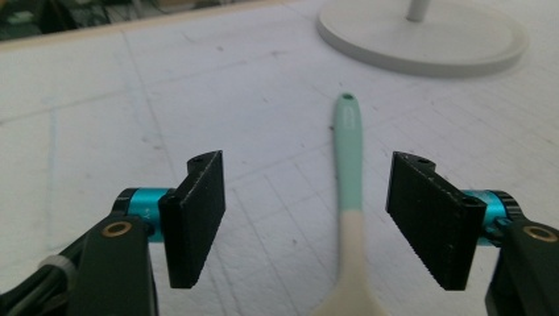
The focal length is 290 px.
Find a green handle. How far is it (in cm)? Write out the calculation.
Location: (348, 129)
Edges: (335, 152), (361, 152)
Apparent span = 361 - 335 = 26 px
Real span ≈ 1.6 cm
Depth = focal length × real span / apparent span = 290 × 1.6 / 26 = 17.8 cm
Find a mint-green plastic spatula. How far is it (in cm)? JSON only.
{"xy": [350, 300], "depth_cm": 11.5}
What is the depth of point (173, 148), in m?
0.181
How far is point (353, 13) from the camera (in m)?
0.313
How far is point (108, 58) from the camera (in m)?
0.267
